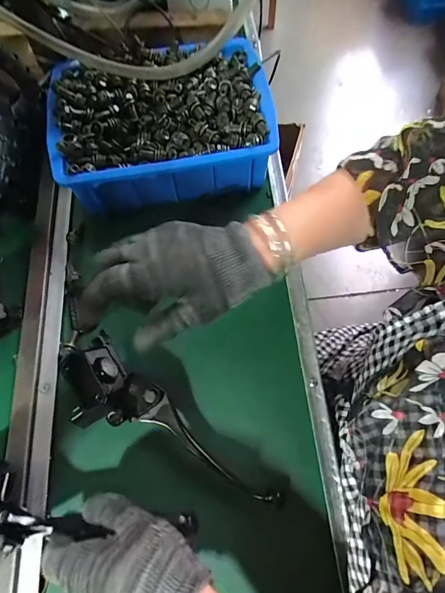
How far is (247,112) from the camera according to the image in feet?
1.30

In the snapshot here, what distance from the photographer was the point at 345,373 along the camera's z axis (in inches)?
15.88

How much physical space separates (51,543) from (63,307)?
21.7cm

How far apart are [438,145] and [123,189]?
30.4cm

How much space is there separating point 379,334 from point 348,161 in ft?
0.50

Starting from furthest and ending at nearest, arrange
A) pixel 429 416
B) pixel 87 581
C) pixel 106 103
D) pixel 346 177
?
pixel 106 103, pixel 346 177, pixel 87 581, pixel 429 416

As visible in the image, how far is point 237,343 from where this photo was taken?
379 mm

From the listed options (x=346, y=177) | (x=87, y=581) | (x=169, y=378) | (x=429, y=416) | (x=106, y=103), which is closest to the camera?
(x=429, y=416)

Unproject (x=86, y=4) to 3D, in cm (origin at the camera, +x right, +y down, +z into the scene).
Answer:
(-15.5, -33.1, 41.2)

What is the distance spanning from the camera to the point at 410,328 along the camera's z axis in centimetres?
25.4

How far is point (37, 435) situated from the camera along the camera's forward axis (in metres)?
0.35

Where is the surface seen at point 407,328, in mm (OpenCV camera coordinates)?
(132, 23, 259)

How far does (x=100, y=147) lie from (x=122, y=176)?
0.136ft

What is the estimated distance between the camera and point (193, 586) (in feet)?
0.74

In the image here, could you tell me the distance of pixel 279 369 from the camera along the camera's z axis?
0.37 m

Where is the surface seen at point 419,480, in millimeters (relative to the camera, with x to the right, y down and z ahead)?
(108, 101, 199)

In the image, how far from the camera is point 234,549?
12.37 inches

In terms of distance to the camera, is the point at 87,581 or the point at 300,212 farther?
the point at 300,212

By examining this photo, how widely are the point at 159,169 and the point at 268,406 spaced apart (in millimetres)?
271

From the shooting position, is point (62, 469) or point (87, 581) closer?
point (87, 581)

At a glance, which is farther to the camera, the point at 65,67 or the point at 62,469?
the point at 65,67

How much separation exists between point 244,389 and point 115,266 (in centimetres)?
18.8

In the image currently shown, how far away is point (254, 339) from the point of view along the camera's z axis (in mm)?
379
